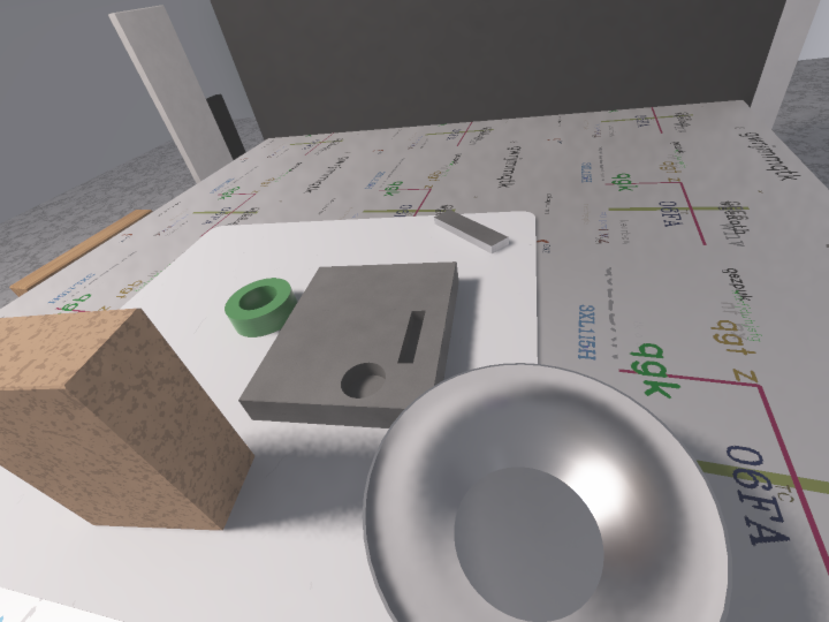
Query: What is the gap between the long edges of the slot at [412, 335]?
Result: 1.0 centimetres.
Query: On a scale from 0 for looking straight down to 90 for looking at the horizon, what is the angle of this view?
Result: 51°.
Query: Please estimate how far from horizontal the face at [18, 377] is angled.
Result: 0°.
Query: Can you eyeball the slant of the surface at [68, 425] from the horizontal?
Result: 90°.
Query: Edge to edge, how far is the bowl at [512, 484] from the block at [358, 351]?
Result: 1.5 centimetres.
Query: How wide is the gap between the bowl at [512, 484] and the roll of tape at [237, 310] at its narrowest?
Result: 17.1 centimetres.
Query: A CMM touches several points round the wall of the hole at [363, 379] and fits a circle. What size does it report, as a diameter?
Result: 2.8 centimetres.
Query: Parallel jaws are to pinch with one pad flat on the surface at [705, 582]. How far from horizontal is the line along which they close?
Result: 22°.
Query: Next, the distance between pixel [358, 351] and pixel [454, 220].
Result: 19.8 centimetres.
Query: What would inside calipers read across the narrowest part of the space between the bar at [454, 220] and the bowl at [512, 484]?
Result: 17.7 centimetres.
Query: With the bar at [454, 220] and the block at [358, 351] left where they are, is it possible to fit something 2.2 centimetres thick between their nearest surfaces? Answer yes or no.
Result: Yes.
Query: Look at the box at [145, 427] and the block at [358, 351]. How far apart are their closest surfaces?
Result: 2.4 centimetres.
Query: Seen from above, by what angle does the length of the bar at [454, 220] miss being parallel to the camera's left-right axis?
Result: 56°.
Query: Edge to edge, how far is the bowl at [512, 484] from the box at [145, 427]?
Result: 8.7 centimetres.
